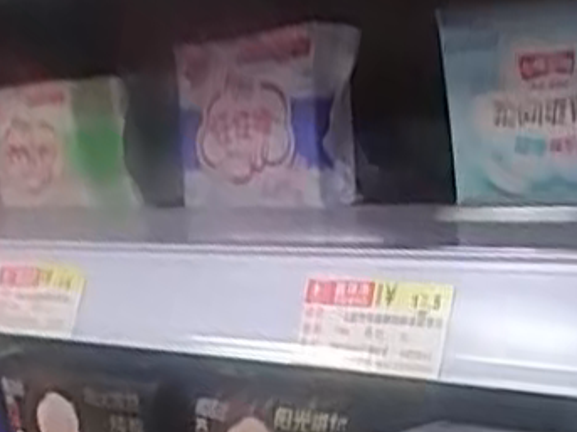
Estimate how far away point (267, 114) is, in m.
0.55
